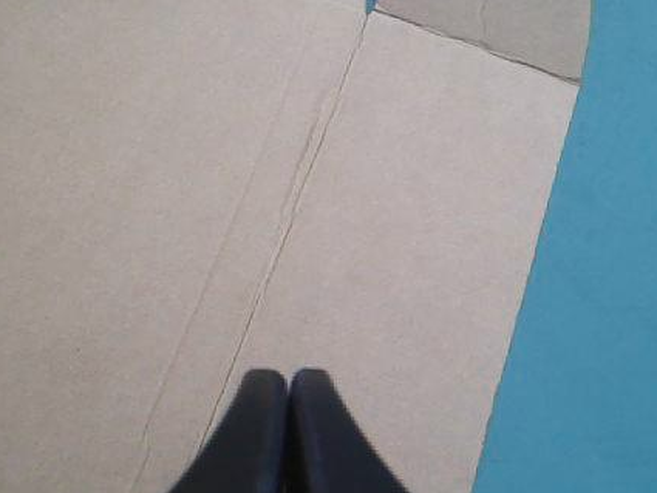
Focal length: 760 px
What distance is the spot at (639,303) from the camera at?
1. 0.205 m 2. 0.322 m
2.
What distance is the spot at (467,317) from the camera at?
1. 0.068 m 2. 0.309 m 3. 0.145 m
2.
What distance is the spot at (74,96) from the camera at?
1. 2.679 m 2. 0.638 m 3. 0.311 m 4. 1.307 m
3.
What distance is the spot at (156,121) from the camera at?
1. 0.595 m 2. 0.314 m 3. 0.165 m
2.
What distance is the spot at (365,445) from the camera at?
1. 0.188 m 2. 0.023 m 3. 0.094 m 4. 0.046 m
3.
